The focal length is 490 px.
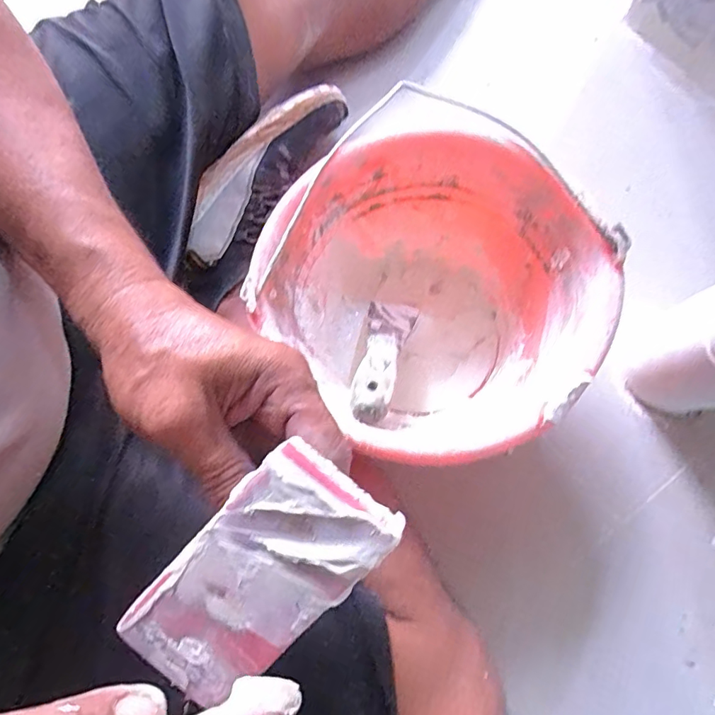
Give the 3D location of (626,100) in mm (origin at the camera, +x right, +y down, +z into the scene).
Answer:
(353, -336, 641)

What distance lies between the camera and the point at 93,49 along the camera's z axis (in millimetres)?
388

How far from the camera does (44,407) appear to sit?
295mm

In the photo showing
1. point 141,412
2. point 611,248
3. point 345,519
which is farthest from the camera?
point 611,248

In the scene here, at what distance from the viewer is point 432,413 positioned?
17.58 inches

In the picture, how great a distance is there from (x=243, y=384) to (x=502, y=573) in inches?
13.74

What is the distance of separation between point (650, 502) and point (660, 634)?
11.1 centimetres

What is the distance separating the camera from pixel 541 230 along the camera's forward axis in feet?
1.271

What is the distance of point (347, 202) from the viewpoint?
0.391m

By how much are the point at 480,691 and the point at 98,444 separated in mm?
301

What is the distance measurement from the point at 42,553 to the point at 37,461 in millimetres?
60

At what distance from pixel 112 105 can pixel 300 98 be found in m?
0.160

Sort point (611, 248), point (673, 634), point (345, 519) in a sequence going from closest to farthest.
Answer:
point (345, 519) < point (611, 248) < point (673, 634)

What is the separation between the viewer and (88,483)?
0.338m

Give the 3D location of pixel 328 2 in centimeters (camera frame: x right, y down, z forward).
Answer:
(-2.7, -33.9, 46.7)

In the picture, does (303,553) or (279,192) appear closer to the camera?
(303,553)

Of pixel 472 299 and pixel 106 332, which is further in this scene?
pixel 472 299

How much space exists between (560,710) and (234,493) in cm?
39.2

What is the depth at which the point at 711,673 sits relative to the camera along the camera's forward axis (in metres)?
0.413

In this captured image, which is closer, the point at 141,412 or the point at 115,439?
the point at 141,412

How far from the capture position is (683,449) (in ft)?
1.474

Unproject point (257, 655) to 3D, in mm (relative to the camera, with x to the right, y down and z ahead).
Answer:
(-42, 124, 204)

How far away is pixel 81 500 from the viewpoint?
0.335 metres
